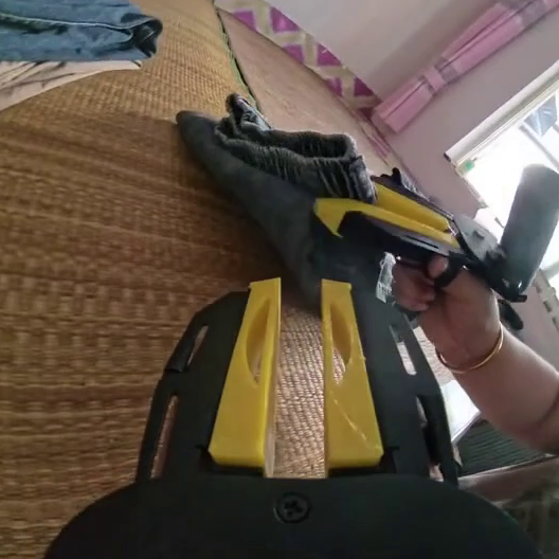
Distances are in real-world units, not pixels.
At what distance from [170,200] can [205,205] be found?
5.2cm

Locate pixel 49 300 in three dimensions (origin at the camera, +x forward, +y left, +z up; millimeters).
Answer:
(202, 188, -16)

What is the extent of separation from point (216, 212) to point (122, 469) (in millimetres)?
323

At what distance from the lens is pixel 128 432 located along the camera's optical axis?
19.2 centimetres

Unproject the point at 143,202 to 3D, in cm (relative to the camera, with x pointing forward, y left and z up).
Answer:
(32.3, 15.9, 8.9)

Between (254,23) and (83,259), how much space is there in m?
2.56

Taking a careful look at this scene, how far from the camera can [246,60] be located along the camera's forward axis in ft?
3.44

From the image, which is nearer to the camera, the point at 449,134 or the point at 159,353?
the point at 159,353

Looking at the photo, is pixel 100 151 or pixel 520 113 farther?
pixel 520 113

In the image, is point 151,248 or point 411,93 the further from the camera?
point 411,93

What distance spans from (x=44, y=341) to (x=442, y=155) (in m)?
2.89

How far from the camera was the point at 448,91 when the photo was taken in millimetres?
2158

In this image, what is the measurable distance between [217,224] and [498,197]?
8.644ft

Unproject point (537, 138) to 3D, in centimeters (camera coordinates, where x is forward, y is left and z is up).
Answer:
(181.1, -221.3, 124.7)

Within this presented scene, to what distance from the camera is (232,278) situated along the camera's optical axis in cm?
35.5

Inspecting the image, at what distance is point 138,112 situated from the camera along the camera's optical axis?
1.303 ft

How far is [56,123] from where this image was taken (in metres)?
0.28

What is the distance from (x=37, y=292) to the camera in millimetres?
198

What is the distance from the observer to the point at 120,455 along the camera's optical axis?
0.586ft

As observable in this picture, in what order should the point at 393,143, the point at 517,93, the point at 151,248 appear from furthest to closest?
the point at 393,143, the point at 517,93, the point at 151,248

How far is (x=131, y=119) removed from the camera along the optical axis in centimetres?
38.0

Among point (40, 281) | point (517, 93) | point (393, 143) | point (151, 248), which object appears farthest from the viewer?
point (393, 143)

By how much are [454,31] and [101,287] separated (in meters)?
3.45
